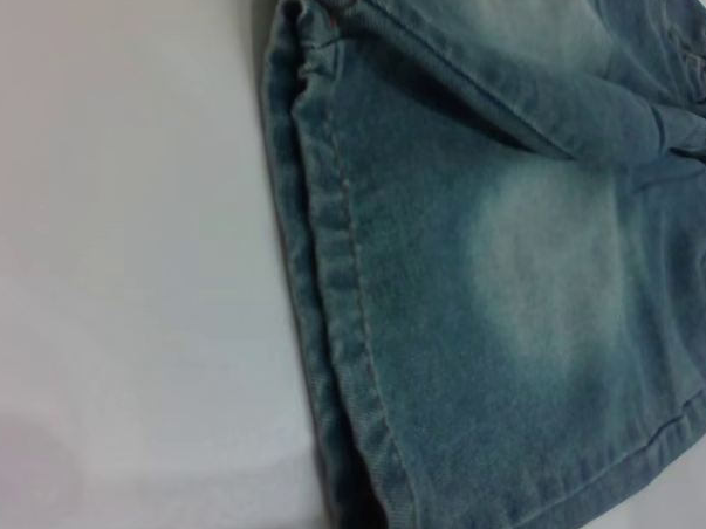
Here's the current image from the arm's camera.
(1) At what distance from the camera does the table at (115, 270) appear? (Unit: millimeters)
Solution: Around 162 mm.
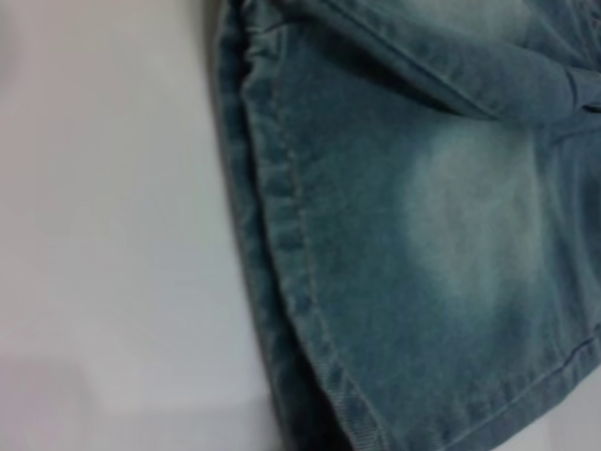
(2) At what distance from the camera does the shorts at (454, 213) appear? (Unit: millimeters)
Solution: Around 282 mm.
